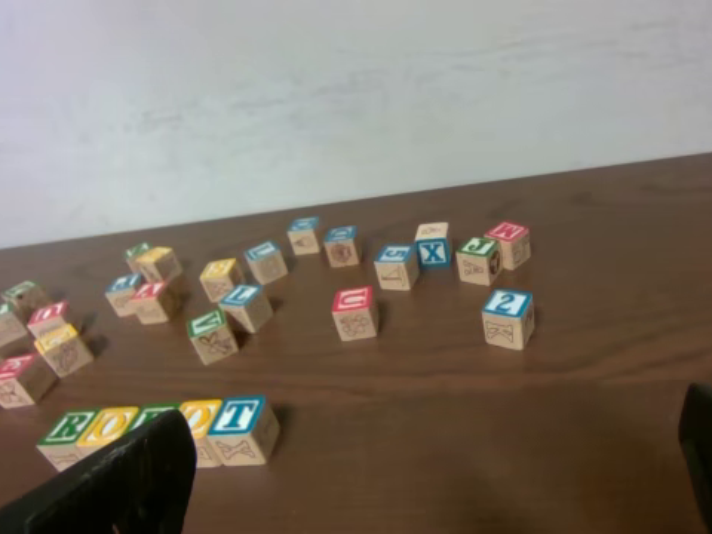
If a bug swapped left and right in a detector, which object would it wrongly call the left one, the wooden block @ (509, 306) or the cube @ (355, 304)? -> the wooden block
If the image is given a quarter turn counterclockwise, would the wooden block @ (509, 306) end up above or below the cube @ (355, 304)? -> above
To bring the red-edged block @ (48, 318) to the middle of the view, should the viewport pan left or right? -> left
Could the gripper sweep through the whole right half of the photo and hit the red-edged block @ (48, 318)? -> no
